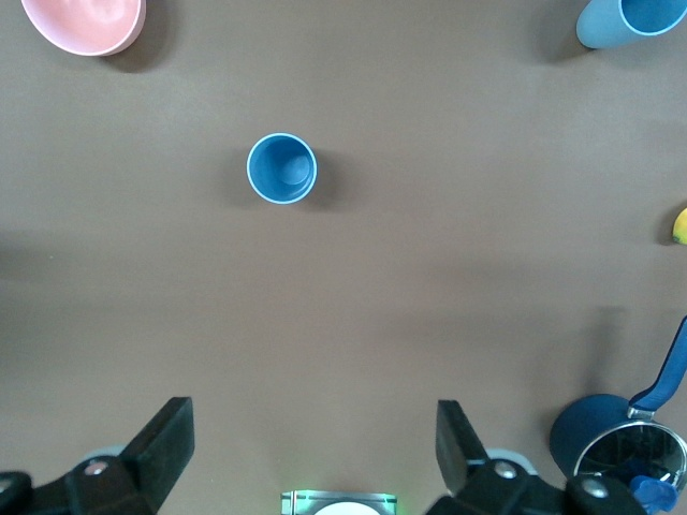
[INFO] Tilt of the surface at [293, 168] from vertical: 87°
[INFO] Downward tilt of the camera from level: 76°
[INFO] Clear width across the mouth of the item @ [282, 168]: 7.2 cm
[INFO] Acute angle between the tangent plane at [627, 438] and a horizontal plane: 11°
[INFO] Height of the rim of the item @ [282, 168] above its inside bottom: 10.2 cm
